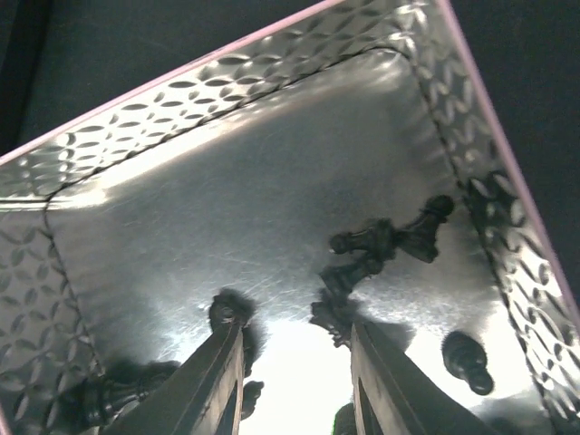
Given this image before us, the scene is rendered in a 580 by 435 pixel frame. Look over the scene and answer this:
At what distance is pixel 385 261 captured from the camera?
138 mm

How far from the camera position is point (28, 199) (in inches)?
5.81

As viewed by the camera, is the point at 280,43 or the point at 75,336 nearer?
the point at 280,43

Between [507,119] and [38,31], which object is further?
[38,31]

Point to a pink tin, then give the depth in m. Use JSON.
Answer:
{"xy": [136, 154], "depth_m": 0.151}

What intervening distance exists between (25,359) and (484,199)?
0.556 ft

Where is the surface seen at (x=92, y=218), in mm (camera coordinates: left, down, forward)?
(86, 0, 157)

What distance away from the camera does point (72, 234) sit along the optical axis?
15.8 cm

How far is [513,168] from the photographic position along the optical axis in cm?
8.7

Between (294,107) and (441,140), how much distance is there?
58 millimetres

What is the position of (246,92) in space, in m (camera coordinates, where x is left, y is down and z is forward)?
(0.015, -0.047, 0.132)

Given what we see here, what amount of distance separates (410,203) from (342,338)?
0.057 metres

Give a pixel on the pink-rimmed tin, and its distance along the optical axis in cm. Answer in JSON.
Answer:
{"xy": [181, 118], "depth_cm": 13.4}

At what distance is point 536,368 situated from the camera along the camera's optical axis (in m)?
0.126

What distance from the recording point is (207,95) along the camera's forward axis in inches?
4.82

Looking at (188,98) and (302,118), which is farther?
(302,118)

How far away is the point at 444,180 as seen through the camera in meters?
0.133

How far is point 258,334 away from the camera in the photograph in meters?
0.147

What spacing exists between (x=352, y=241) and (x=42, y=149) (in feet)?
0.361
